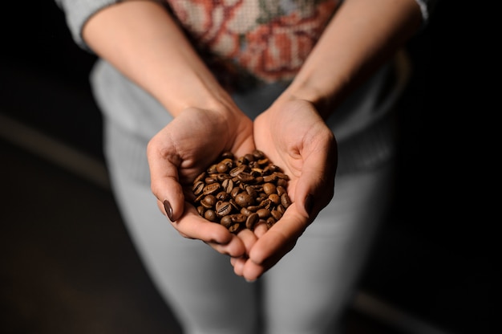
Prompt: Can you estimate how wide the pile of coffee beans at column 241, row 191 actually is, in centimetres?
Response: Approximately 7 centimetres

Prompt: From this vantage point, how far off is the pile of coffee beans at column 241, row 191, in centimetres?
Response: Approximately 62 centimetres

